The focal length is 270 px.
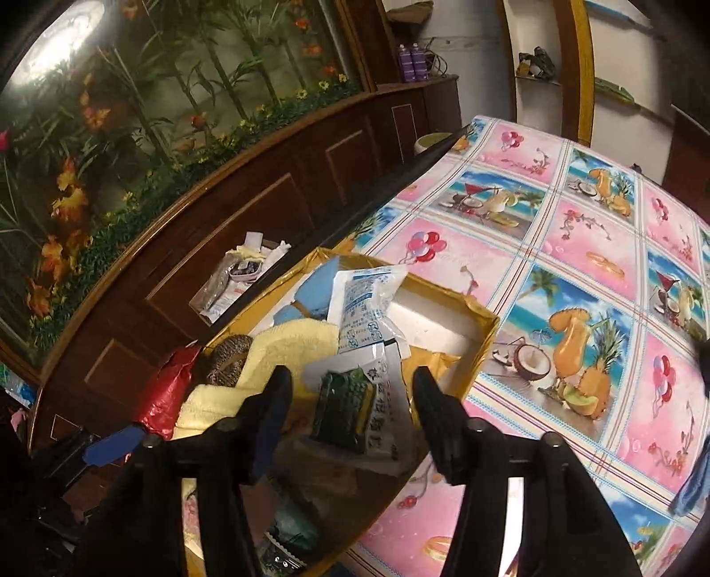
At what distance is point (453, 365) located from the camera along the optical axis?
17.0cm

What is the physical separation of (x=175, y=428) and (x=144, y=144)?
88.7cm

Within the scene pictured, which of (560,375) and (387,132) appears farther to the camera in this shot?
(387,132)

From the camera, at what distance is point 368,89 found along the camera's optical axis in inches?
38.56

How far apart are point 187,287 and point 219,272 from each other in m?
0.21

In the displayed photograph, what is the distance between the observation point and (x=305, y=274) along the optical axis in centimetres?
27.1

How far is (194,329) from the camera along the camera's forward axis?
0.90 metres

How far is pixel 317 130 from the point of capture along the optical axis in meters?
0.91

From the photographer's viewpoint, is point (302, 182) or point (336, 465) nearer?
point (336, 465)

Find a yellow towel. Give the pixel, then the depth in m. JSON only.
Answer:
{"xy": [293, 341], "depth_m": 0.163}

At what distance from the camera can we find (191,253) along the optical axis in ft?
2.58

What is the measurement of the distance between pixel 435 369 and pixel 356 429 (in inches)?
2.49

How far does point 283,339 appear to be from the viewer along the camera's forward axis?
0.530ft

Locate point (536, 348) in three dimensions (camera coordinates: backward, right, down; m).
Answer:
(-0.179, 0.147, 0.037)

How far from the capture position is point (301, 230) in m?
1.09

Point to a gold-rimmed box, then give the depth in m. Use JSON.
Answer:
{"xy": [485, 331], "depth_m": 0.166}

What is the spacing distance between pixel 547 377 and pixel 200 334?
1052 millimetres

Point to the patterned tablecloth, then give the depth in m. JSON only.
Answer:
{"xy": [577, 248], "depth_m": 0.219}

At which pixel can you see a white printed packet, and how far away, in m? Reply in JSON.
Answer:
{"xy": [364, 306], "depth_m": 0.181}

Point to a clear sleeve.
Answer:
(346,409)

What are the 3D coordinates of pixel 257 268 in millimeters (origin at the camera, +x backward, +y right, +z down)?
(-722, -259, -89)

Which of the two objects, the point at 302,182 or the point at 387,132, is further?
the point at 387,132
